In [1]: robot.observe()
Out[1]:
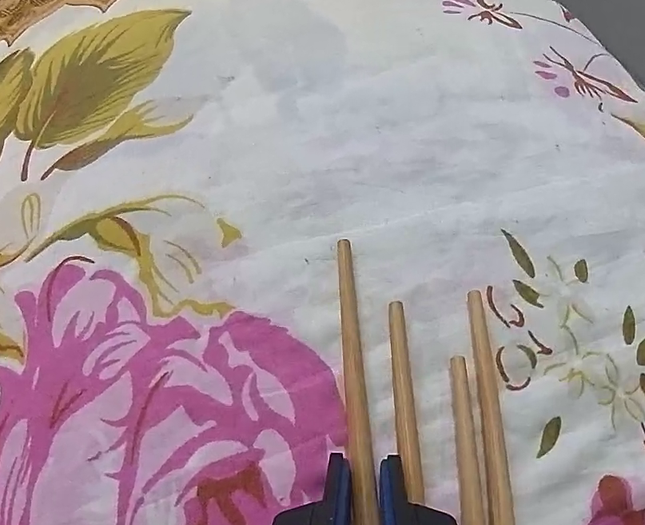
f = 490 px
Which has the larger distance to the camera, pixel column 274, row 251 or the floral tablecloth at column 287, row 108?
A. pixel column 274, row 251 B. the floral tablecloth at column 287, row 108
B

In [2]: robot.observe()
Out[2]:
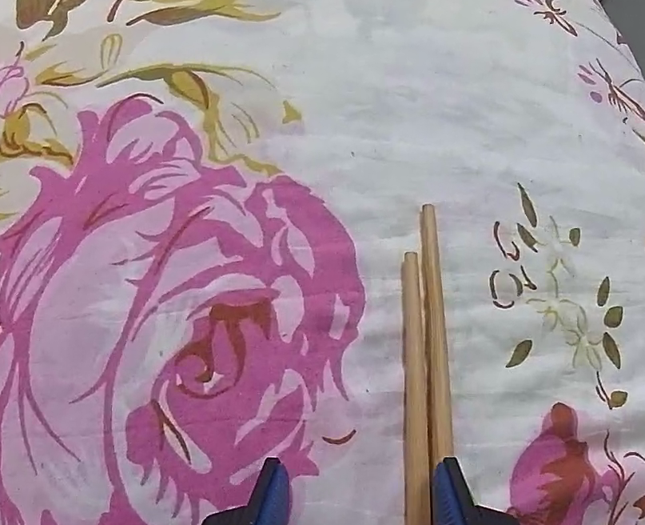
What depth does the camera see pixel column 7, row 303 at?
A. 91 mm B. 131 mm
B

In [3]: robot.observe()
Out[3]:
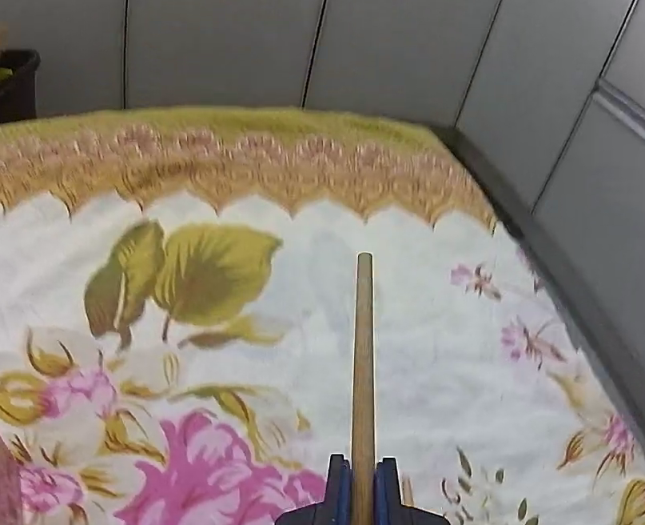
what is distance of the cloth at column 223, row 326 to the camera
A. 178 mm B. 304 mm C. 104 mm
B

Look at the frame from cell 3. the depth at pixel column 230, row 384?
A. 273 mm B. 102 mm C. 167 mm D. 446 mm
A

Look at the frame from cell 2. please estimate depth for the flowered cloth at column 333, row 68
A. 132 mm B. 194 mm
B

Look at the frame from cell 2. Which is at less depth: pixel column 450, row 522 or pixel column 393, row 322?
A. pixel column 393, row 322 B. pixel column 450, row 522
B

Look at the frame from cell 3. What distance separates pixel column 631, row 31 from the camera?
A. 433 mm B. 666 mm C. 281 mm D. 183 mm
B

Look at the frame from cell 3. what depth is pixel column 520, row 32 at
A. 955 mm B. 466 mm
A

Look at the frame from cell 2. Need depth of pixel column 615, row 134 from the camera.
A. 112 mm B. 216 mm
B

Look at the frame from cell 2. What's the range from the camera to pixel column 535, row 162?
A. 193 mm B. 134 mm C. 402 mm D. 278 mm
A

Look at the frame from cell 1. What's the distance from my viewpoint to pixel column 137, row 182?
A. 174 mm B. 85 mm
A

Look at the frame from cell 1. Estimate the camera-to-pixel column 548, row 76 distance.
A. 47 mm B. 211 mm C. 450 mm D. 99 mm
B

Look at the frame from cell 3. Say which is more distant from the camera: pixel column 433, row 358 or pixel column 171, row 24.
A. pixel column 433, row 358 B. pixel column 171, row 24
B

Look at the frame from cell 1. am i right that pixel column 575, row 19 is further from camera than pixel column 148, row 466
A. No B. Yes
B

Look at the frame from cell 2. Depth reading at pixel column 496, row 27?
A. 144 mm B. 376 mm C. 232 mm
C

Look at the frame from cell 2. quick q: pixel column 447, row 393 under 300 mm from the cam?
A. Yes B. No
A

